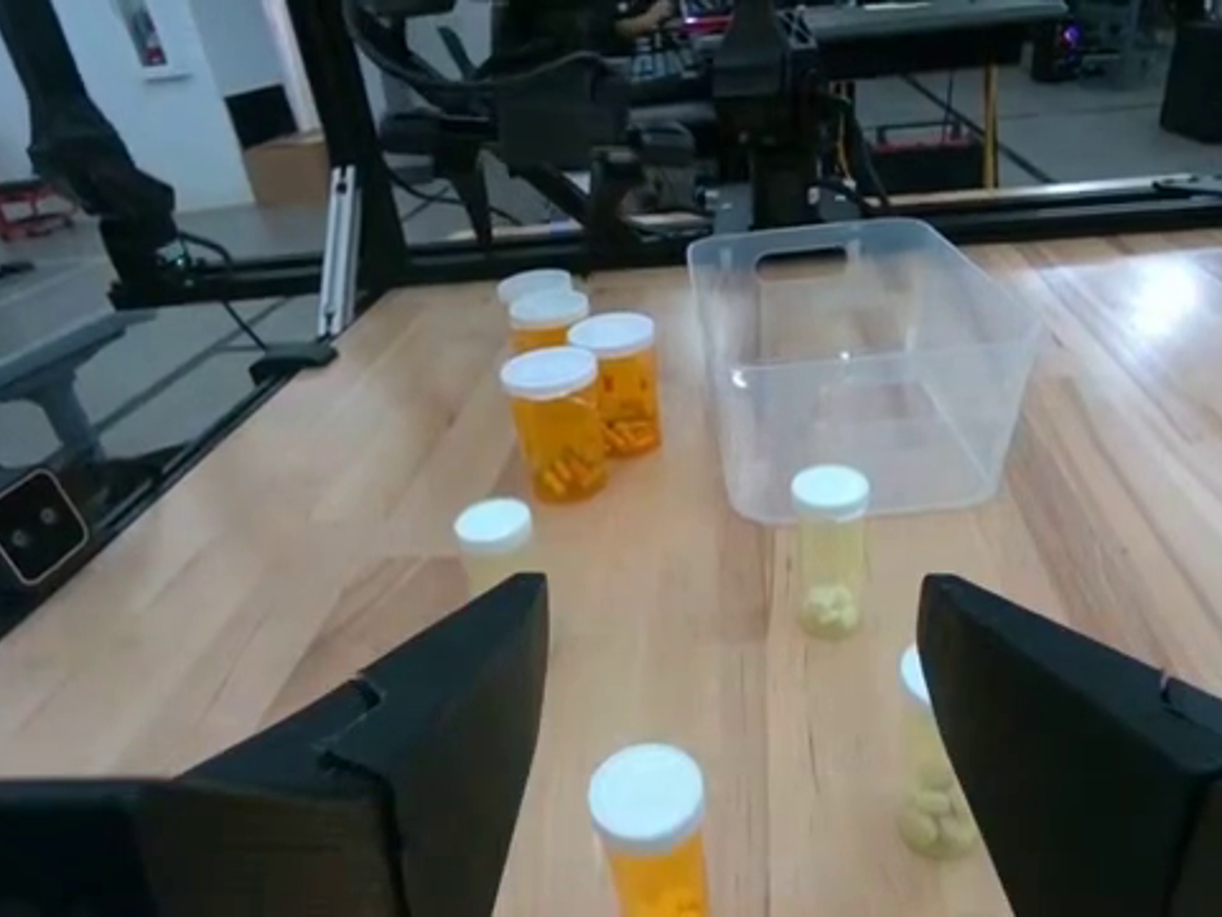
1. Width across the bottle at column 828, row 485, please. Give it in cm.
2 centimetres wide.
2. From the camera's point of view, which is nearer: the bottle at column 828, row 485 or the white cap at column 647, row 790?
Closer: the white cap
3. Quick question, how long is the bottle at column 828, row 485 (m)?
About 0.06 metres.
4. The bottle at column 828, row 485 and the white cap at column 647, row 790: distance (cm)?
I get 14 centimetres.
